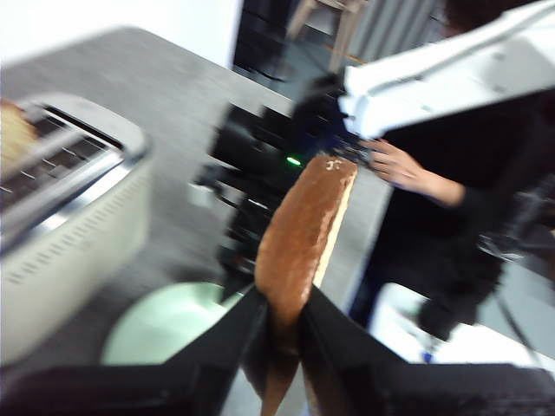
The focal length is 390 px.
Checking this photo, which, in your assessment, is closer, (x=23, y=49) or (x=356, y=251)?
(x=356, y=251)

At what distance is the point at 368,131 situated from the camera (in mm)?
371

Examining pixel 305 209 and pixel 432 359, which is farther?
pixel 432 359

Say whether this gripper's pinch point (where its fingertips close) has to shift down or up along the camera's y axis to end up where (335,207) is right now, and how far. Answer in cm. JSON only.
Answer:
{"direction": "up", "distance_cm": 2.7}

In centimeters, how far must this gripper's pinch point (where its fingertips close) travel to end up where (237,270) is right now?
27.8

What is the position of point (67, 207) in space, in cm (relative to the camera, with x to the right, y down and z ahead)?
(-19.2, -0.1, 35.0)

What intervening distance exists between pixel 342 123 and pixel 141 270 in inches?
13.39

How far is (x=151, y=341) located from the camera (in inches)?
18.14

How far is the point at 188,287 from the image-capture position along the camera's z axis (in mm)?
502

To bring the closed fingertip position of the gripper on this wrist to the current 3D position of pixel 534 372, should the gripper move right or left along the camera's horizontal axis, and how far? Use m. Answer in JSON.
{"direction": "right", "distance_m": 0.036}

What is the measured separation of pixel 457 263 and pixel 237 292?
0.288m

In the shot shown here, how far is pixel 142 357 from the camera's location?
44.6 centimetres

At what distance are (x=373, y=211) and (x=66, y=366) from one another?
1.802 feet

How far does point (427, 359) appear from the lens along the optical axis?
1.791 feet

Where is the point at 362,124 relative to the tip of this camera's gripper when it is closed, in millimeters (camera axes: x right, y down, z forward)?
(73, -105, 231)

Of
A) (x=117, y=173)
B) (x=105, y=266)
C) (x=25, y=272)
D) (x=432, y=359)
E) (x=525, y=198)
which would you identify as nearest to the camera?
(x=25, y=272)

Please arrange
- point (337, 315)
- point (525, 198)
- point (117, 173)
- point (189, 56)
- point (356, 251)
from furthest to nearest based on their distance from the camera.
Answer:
point (189, 56), point (356, 251), point (525, 198), point (117, 173), point (337, 315)

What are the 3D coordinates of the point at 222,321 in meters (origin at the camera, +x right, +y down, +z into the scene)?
(-0.015, 0.028, 0.097)

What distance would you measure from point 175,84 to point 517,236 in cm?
73.3

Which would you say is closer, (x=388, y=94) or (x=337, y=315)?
(x=337, y=315)

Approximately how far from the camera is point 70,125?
42.4 cm

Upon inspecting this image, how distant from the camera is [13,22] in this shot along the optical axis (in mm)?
746

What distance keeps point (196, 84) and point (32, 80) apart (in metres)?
0.320

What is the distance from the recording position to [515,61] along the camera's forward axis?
33.7 centimetres

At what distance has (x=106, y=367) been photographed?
5.7 centimetres

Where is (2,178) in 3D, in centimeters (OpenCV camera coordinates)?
(-25.3, -2.7, 35.4)

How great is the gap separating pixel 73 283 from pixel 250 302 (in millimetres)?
379
